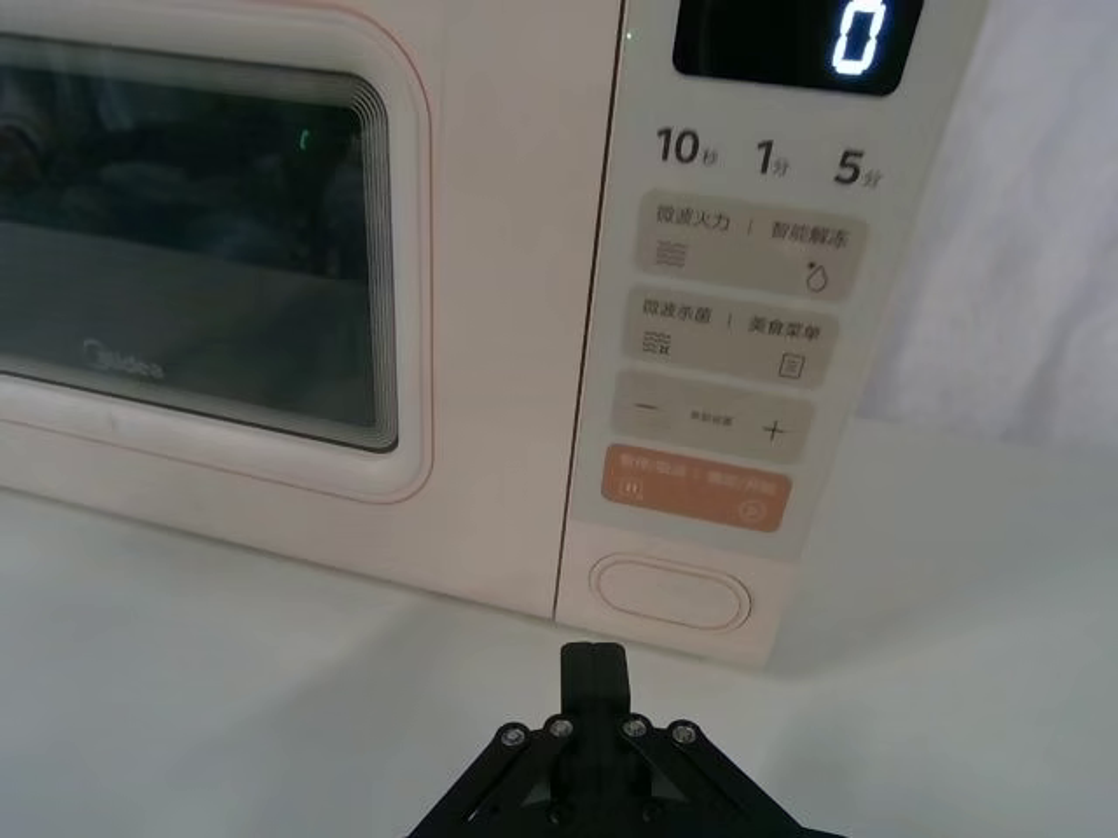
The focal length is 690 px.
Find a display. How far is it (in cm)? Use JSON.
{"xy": [825, 44], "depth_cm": 15.5}
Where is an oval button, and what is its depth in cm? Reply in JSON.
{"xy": [654, 589], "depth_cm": 24.5}
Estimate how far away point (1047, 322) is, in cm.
48.5
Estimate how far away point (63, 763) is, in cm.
21.5
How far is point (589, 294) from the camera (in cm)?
19.8
